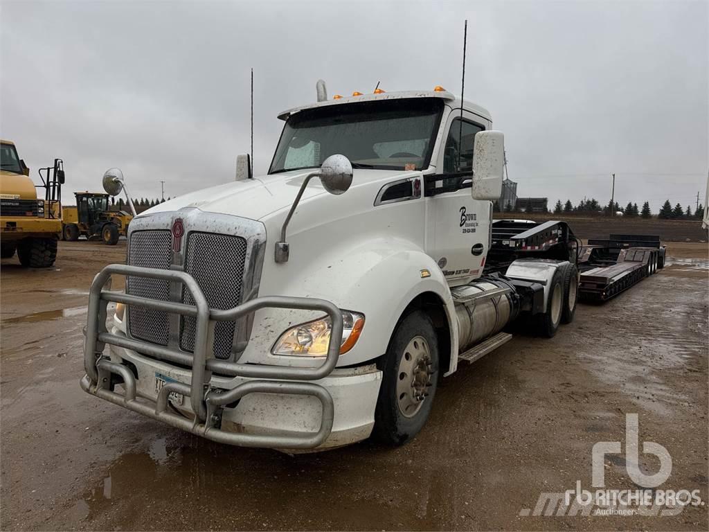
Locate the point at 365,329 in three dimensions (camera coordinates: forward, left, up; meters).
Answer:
(2.65, -0.06, -0.35)

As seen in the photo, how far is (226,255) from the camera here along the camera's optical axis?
273 cm

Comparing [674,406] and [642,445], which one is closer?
[642,445]

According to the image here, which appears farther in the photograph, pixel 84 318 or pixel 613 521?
pixel 84 318

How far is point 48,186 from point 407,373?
12.8 meters

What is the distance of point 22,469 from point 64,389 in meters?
1.45

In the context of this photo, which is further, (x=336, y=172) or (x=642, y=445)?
(x=642, y=445)

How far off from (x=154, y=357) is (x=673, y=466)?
11.1ft

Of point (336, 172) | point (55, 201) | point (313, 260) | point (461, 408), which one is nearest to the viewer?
point (336, 172)

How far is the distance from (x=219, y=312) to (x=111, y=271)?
0.94 meters

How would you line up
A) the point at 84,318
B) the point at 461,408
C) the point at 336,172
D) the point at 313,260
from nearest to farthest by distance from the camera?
the point at 336,172, the point at 313,260, the point at 461,408, the point at 84,318

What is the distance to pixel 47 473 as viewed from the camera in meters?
2.99

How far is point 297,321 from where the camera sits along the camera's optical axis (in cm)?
263

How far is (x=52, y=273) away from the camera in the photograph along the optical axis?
12.7 meters

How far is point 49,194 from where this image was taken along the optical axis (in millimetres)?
12547

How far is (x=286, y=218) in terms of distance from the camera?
277 cm

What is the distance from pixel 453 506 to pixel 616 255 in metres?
13.2

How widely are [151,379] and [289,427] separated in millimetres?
981

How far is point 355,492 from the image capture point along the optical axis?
2807 mm

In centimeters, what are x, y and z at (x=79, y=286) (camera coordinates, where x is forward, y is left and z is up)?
(1070, 616, -46)

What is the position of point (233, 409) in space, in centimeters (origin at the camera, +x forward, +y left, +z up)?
(254, 64, -76)

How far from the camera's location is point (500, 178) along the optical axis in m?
3.71

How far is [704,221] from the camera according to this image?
8.73 m
